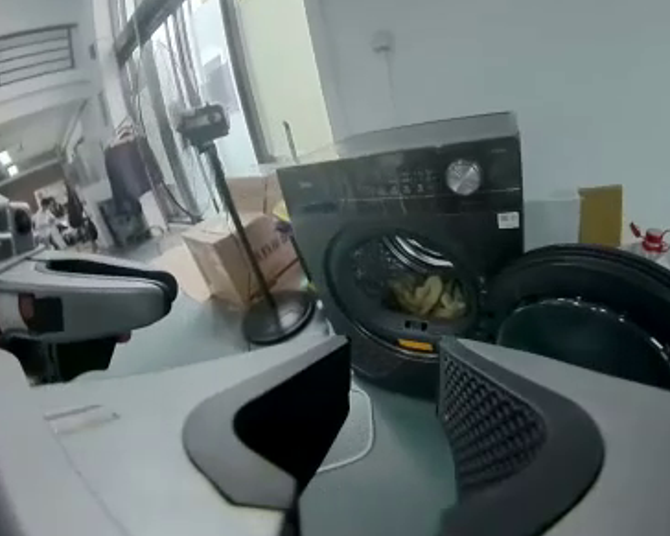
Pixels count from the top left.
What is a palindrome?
A palindrome is a word or phrase that reads the same forwards and backwards.

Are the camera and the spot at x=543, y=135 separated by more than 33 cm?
yes

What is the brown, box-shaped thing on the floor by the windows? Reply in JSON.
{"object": "cardboard box"}

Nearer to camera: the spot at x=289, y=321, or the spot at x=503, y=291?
the spot at x=503, y=291

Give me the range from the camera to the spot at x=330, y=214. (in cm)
66.1 cm

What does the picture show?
A gripper's jaws face a dark front-loading washing machine with its round door open, in a bright room with cardboard boxes and a stand by the windows.

